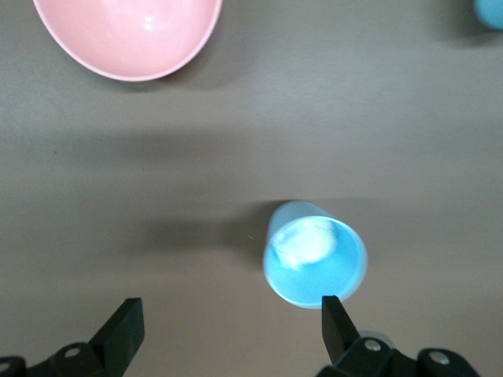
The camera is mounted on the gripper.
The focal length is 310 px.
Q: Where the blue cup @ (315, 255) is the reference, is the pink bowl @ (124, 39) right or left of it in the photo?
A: Left.
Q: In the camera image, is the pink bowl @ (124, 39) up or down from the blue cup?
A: Up.
